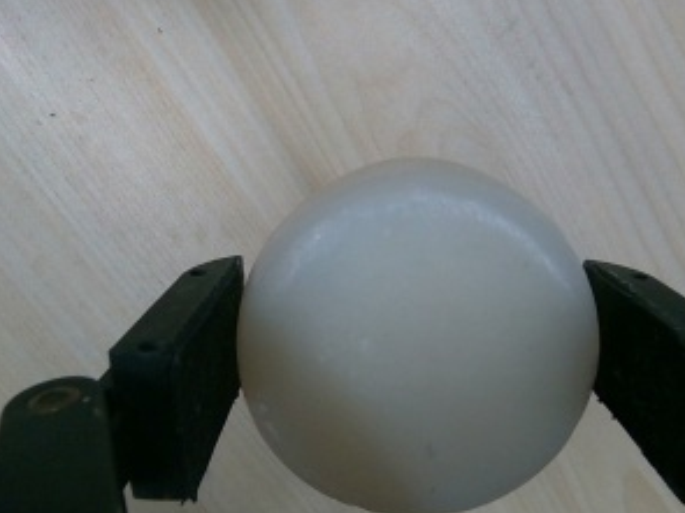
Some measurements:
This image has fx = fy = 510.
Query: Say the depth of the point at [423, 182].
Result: approximately 7.6 cm
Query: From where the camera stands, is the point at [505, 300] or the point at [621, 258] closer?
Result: the point at [505, 300]
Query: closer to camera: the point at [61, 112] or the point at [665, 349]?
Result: the point at [665, 349]
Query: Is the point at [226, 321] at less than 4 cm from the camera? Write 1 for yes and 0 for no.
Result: 0
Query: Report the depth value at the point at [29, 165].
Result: approximately 16.6 cm
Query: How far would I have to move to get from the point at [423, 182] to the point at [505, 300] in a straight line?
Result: approximately 2.2 cm
